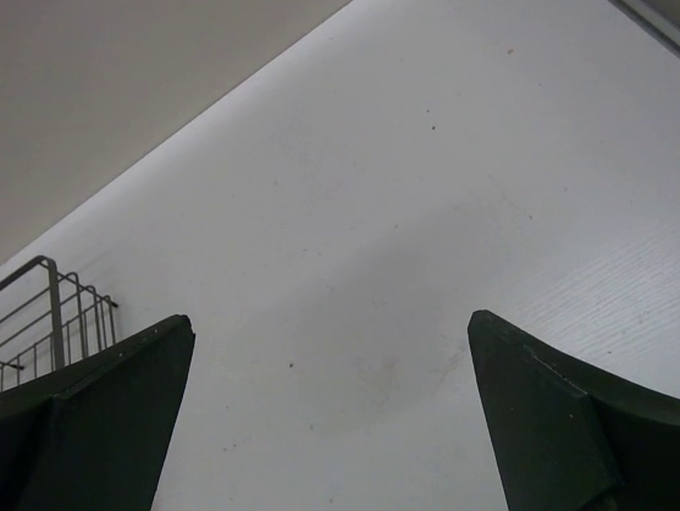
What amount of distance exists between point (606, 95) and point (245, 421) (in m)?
0.45

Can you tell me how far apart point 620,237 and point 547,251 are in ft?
0.18

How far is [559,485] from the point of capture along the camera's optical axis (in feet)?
0.28

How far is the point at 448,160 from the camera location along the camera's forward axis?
0.47 meters

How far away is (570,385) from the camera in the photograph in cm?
8.6

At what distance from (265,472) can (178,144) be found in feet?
1.44

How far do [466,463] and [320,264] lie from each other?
0.23 meters

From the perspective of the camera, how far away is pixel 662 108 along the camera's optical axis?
402 mm

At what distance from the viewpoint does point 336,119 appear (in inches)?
21.78

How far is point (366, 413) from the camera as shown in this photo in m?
0.42

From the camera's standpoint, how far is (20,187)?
667 millimetres

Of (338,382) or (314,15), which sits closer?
(338,382)

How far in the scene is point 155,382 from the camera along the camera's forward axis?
0.395 feet

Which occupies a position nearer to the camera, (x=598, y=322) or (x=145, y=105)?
(x=598, y=322)

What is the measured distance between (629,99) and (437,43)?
0.21m

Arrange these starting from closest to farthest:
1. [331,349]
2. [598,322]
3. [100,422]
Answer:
[100,422] < [598,322] < [331,349]

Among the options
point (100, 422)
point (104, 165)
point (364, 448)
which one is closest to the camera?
point (100, 422)

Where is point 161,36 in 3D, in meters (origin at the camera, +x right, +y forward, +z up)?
(-0.209, 0.568, 0.258)

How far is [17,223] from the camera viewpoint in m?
0.71

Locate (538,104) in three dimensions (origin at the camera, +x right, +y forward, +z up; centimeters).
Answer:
(18.8, 45.2, 14.2)

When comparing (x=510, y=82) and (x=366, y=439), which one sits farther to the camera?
(x=510, y=82)

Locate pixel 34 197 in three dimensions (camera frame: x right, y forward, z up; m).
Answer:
(-0.435, 0.687, 0.082)

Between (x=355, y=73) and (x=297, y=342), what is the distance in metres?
0.32
